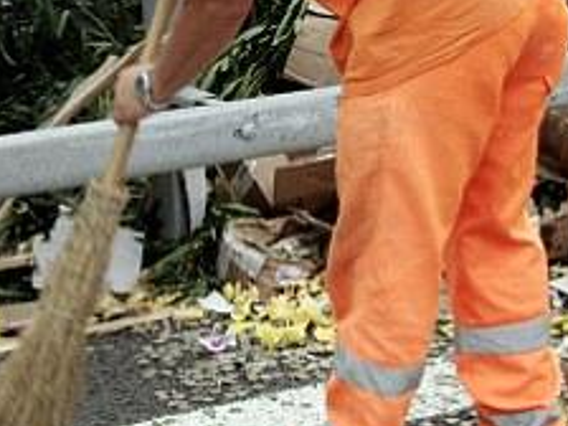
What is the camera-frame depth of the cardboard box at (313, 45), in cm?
899.4
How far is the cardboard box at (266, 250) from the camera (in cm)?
852.7
